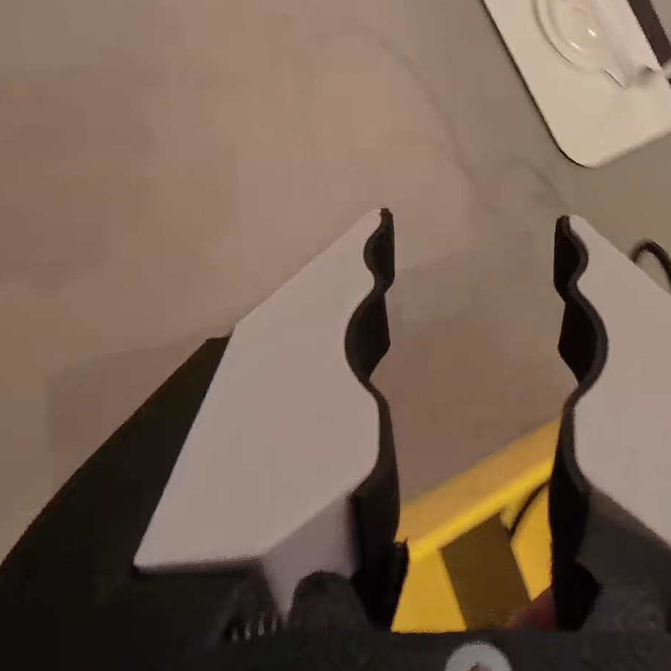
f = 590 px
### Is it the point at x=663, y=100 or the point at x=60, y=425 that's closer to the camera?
the point at x=60, y=425

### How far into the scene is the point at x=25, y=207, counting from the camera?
303mm

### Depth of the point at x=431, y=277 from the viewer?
361mm

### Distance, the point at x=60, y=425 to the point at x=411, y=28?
313mm

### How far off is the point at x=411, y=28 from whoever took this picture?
387mm

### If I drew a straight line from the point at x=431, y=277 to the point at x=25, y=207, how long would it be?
206mm

